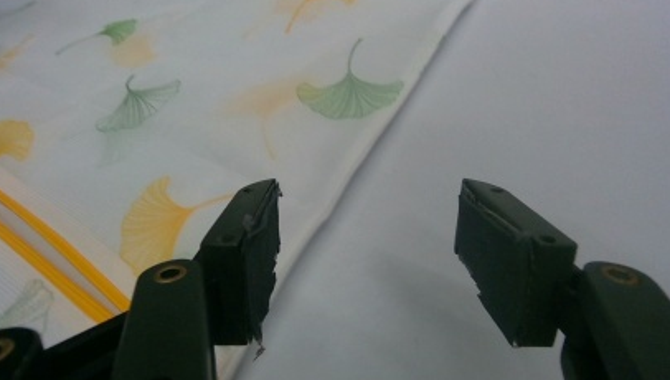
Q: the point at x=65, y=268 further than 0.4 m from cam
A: No
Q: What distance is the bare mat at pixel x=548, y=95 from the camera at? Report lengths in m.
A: 0.165
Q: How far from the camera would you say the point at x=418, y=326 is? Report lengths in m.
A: 0.120
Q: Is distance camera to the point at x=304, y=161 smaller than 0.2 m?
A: Yes
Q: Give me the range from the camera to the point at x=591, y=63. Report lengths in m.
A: 0.172
